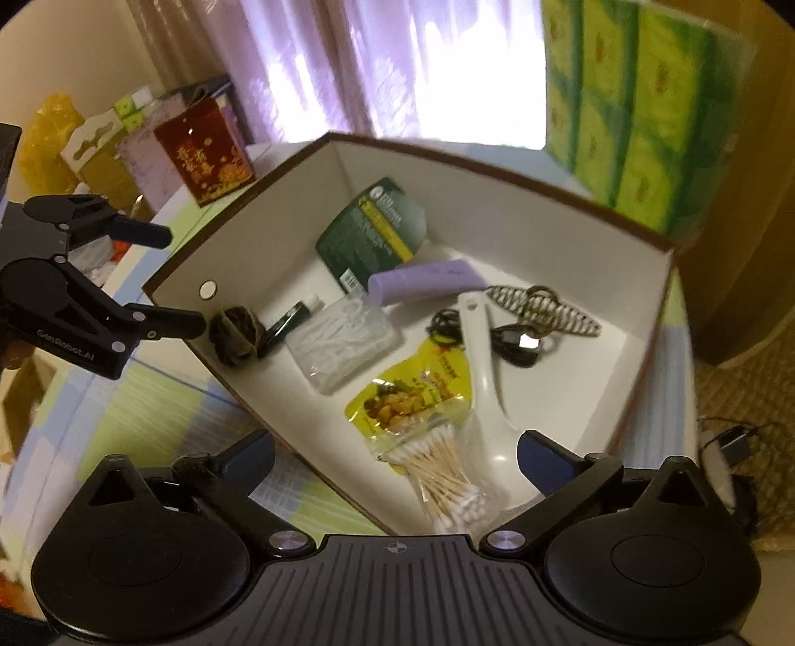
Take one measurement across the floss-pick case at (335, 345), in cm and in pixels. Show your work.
True size ≈ 8.2 cm
Endpoints: (301, 370), (383, 312)
Size in pixels = √((383 − 301)² + (370 − 312)²) = 100 px
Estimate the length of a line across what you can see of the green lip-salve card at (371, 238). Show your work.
True size ≈ 10.6 cm
Endpoints: (333, 277), (412, 198)
Size in pixels = √((412 − 333)² + (277 − 198)²) = 112 px
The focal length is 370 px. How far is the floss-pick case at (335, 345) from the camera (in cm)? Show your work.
Depth = focal length × true size ÷ size in pixels = 370 × 8.2 ÷ 100 = 30.3 cm
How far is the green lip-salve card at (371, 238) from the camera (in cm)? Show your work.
Depth = focal length × true size ÷ size in pixels = 370 × 10.6 ÷ 112 = 35.0 cm
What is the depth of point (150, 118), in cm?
84.7
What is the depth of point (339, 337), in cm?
30.0
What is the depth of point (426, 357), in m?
0.30
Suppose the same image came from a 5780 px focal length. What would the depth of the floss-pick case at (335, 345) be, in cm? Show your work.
Depth = focal length × true size ÷ size in pixels = 5780 × 8.2 ÷ 100 = 474.0 cm
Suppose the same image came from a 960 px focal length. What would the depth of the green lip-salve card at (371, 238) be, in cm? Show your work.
Depth = focal length × true size ÷ size in pixels = 960 × 10.6 ÷ 112 = 90.9 cm
